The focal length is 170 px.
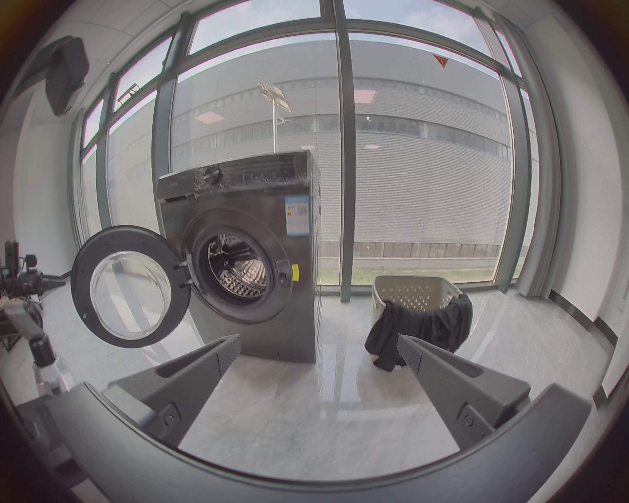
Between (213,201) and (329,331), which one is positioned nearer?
(213,201)

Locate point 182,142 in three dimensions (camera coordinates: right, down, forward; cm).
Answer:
(-107.7, -89.0, 101.5)

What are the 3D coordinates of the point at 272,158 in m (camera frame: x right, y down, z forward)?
(-0.116, -0.253, 0.421)

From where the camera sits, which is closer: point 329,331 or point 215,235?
point 215,235

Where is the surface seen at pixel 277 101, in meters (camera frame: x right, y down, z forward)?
(-0.239, -0.983, 0.869)

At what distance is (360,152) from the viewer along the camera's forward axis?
0.953 m

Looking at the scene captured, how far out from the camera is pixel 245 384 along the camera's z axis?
0.573 meters

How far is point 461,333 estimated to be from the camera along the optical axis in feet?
1.518

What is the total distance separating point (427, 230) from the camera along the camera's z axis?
1069 millimetres

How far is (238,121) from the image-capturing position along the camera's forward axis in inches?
37.02

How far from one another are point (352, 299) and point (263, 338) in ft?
2.352

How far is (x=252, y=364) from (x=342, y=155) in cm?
116.9

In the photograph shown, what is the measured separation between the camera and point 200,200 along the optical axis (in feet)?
1.549

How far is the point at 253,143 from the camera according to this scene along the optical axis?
98.7cm

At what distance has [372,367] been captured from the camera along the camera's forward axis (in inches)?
25.55

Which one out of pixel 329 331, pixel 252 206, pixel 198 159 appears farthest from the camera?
pixel 198 159

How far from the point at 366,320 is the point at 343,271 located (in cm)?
33.3

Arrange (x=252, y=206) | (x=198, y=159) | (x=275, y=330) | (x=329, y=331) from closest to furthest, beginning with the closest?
1. (x=252, y=206)
2. (x=275, y=330)
3. (x=329, y=331)
4. (x=198, y=159)

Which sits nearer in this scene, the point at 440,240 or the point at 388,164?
the point at 388,164

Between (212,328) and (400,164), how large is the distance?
139.5 centimetres

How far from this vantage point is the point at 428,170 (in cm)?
93.4

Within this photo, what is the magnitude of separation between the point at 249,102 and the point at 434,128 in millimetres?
1257

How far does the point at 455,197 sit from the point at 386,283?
87.6cm
